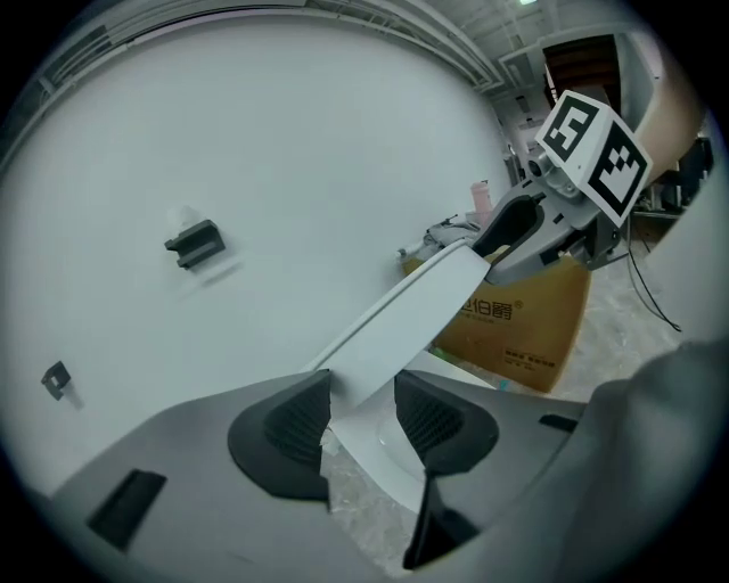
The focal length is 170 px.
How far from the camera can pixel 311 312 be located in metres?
0.72

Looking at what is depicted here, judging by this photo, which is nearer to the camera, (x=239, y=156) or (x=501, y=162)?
(x=239, y=156)

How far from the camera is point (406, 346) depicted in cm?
9.8

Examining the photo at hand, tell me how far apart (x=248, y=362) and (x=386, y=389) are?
0.56 meters

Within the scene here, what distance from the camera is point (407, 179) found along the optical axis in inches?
35.64

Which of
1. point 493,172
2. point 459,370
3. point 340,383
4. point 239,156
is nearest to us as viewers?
point 340,383

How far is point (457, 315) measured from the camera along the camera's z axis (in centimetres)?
78.9

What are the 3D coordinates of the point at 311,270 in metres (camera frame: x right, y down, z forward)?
(-0.215, -0.079, 0.699)

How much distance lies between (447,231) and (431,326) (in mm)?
718

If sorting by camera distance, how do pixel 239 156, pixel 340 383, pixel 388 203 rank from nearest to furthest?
pixel 340 383 < pixel 239 156 < pixel 388 203

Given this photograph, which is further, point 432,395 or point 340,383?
point 340,383

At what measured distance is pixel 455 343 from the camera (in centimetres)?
89.1

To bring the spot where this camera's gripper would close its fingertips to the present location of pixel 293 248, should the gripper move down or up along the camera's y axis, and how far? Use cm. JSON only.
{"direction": "up", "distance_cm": 21.5}

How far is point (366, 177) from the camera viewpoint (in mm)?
769

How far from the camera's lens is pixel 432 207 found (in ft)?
3.42

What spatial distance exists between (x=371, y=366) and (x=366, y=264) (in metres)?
0.76

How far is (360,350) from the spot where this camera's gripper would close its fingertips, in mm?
22

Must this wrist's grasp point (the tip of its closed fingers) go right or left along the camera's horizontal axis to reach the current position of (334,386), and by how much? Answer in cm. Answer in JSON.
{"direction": "left", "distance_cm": 2.6}

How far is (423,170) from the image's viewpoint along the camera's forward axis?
3.181 ft

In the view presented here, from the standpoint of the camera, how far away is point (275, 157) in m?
0.55

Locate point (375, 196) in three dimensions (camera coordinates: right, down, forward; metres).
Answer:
(0.063, -0.473, 0.810)

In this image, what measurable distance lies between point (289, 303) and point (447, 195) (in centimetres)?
129.4

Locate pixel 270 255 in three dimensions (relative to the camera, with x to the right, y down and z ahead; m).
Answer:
(-0.355, -0.129, 0.607)

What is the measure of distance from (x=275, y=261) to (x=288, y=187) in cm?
30.6

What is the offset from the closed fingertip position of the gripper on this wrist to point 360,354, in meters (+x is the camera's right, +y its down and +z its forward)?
(-0.009, -0.014, -0.012)

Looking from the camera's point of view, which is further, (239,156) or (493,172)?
(493,172)

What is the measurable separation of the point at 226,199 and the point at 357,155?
62.6 centimetres
